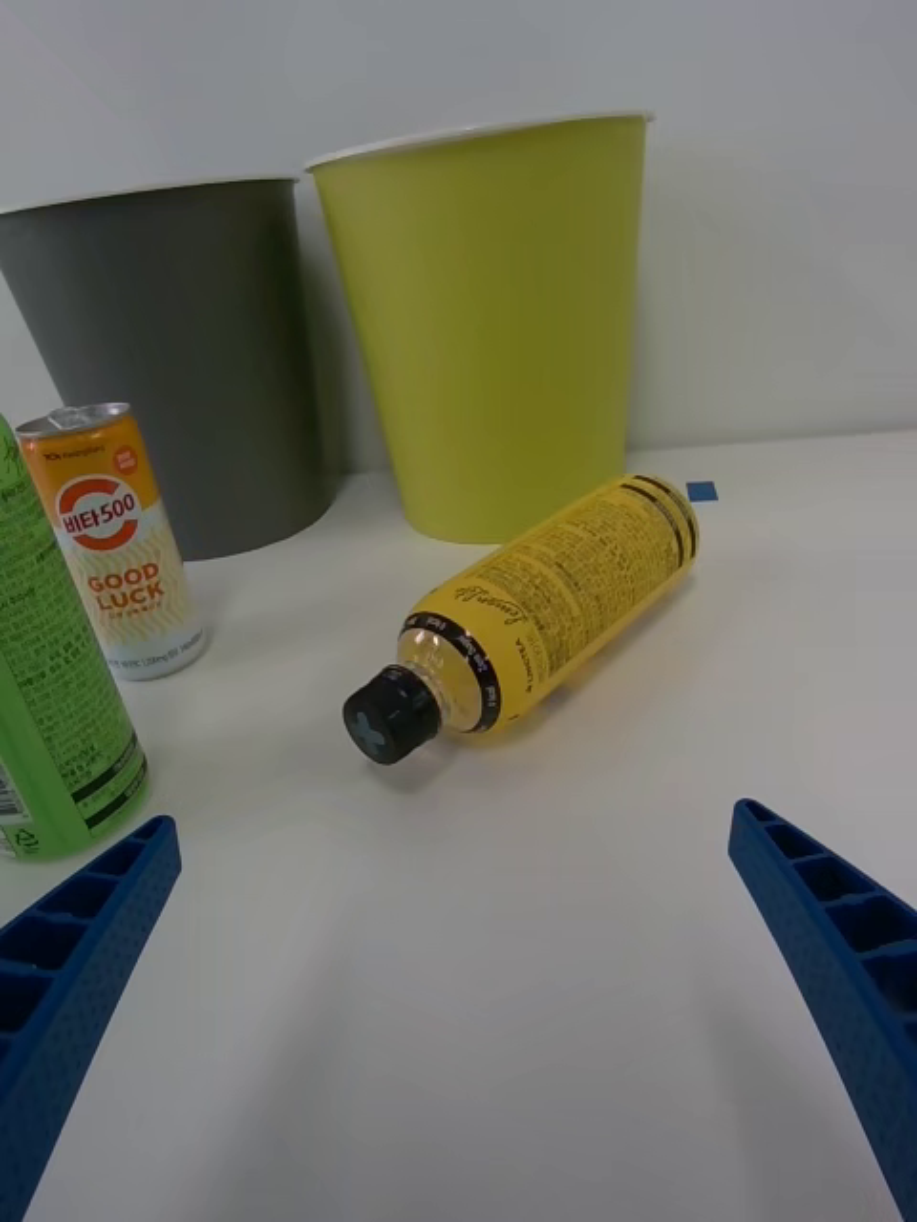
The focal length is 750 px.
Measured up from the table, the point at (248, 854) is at 0 millimeters.
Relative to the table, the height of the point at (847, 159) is 192 millimeters.
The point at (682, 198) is 181 millimeters above the table.
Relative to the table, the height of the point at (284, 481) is 39 millimeters.
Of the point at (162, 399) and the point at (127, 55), the point at (162, 399) is lower.
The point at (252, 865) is 0 millimeters above the table.
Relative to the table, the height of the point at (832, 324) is 85 millimeters.
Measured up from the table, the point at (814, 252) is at 136 millimeters.
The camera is 198 millimeters above the table.
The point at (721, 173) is 194 millimeters above the table.
